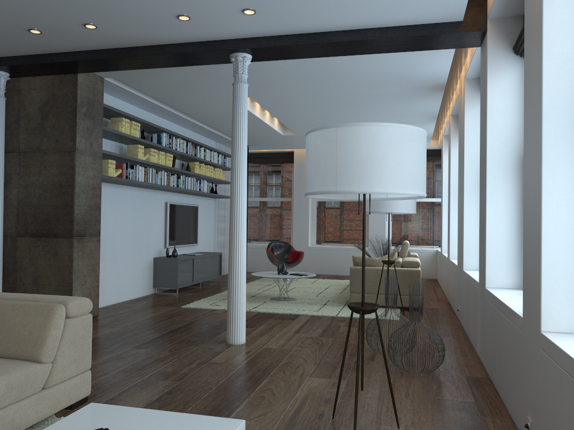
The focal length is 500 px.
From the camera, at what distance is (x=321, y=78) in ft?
20.0

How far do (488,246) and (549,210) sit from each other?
1846 millimetres

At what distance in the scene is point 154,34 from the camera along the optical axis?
476 centimetres

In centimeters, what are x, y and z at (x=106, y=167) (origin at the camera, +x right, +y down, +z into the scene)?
(-235, -62, 647)

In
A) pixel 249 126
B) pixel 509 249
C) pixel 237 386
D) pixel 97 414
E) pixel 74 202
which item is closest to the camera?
pixel 97 414

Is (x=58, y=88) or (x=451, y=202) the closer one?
(x=58, y=88)

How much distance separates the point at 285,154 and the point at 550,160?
10103 mm

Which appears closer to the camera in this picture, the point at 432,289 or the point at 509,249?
the point at 509,249

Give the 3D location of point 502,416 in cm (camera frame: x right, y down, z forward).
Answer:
(136, 127, 313)

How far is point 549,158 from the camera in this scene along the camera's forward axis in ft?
8.14

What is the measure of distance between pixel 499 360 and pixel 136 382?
8.70 feet

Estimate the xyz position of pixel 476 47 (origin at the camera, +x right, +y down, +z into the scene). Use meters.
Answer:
(1.79, -1.58, 4.69)

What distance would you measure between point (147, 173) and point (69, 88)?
6.22ft

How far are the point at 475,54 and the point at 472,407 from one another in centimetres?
357

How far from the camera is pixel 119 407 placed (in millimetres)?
2696

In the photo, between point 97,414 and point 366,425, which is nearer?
point 97,414

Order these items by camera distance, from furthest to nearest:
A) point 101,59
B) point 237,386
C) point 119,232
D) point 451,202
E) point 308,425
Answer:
point 451,202
point 119,232
point 101,59
point 237,386
point 308,425

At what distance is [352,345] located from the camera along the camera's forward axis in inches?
194

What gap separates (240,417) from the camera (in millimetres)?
3057

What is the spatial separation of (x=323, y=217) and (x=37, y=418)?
385 inches

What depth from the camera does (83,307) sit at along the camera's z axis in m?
3.20

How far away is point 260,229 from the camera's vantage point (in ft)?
41.3

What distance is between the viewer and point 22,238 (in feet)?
19.3
